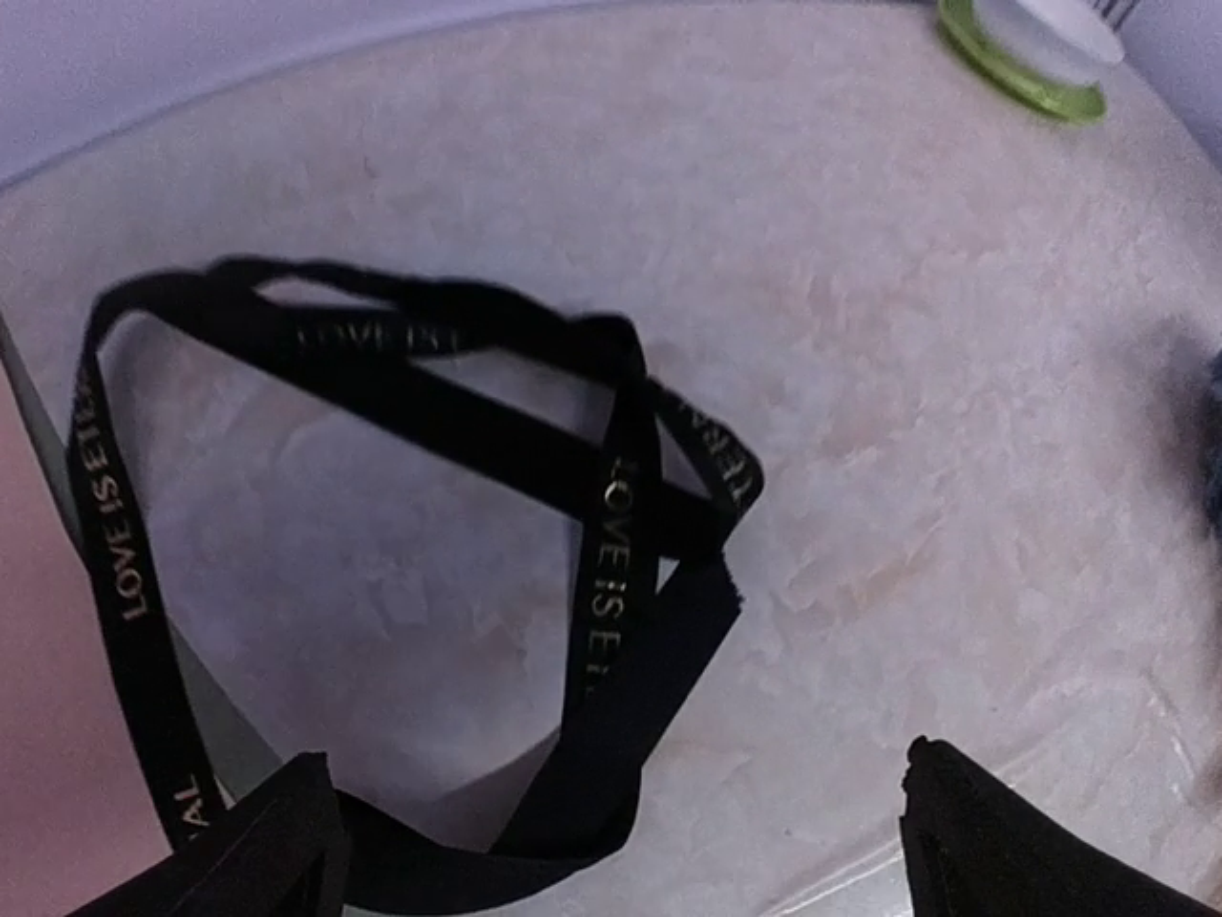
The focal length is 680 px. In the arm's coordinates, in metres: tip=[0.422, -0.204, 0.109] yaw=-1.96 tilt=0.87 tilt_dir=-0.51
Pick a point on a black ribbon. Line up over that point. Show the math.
Black ribbon: at (642, 640)
Spot straight below the gripper: (572, 766)
Error right in the picture ~ 0.021 m
Error up in the picture ~ 0.038 m
Picture right, in the arm's axes = (cos(yaw), sin(yaw)) = (cos(-1.96), sin(-1.96)) = (-0.379, -0.925)
Picture up, in the arm's axes = (-sin(yaw), cos(yaw)) = (0.925, -0.379)
Move = error right * picture right + error up * picture up = 0.021 * (-0.379, -0.925) + 0.038 * (0.925, -0.379) = (0.027, -0.034) m
Goal = tip + move = (0.422, -0.204) + (0.027, -0.034) = (0.449, -0.238) m
Length of the move = sqrt(0.027**2 + (-0.034)**2) = 0.043 m
Lined up to begin with (within 0.02 m)? 0.043 >= 0.02, so no
